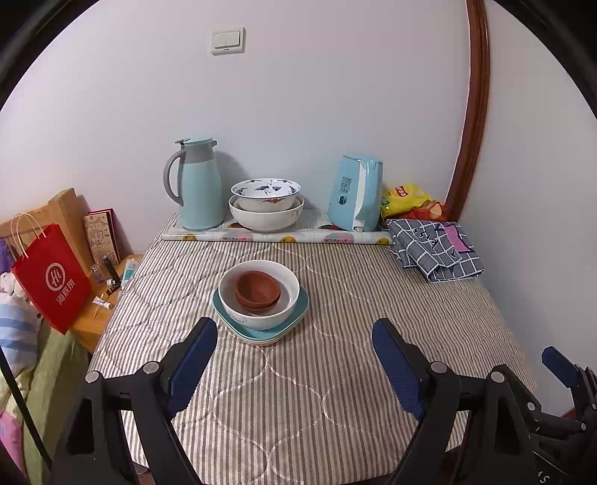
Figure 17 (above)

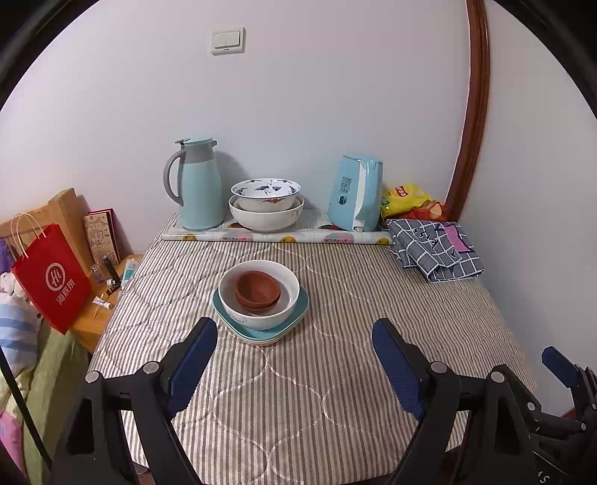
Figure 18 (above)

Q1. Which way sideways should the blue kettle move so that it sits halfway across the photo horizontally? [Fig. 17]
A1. right

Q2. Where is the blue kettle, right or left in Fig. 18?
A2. left

